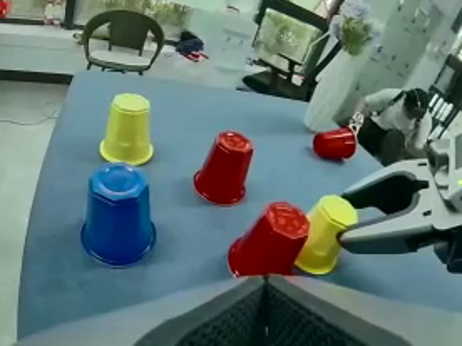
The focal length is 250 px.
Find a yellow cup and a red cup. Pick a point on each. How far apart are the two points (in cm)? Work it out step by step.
Yellow cup: pixel (332, 214), depth ≈ 26.4 cm
Red cup: pixel (270, 249), depth ≈ 22.6 cm
Difference across the image ≈ 7.2 cm
Depth difference = 26.4 - 22.6 = 3.8 cm
Straight-line distance = sqrt(difference across the image^2 + depth difference^2) = sqrt(7.2^2 + 3.8^2) = 8.1 cm
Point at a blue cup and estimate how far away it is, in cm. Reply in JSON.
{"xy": [118, 233], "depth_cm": 19.4}
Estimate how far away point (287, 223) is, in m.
0.230
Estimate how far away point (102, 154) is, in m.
0.310
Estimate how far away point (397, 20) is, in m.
2.196
